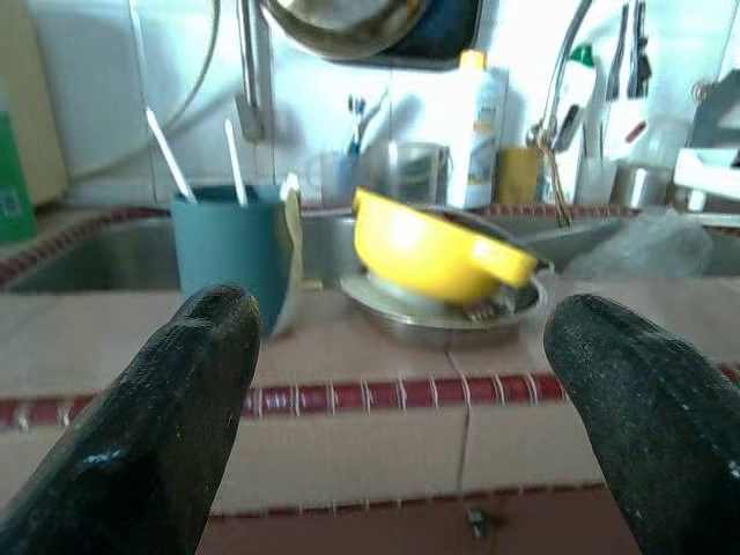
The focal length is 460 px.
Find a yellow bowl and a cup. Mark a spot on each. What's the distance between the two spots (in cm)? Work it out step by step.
Yellow bowl: pixel (437, 259), depth ≈ 27.8 cm
Cup: pixel (227, 242), depth ≈ 26.2 cm
Offset across the image ≈ 12.2 cm
Depth offset = 27.8 - 26.2 = 1.6 cm
Straight-line distance = sqrt(offset across the image^2 + depth offset^2) = sqrt(12.2^2 + 1.6^2) = 12.3 cm
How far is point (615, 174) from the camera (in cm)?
79.2
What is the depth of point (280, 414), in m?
0.252
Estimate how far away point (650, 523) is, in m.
0.070
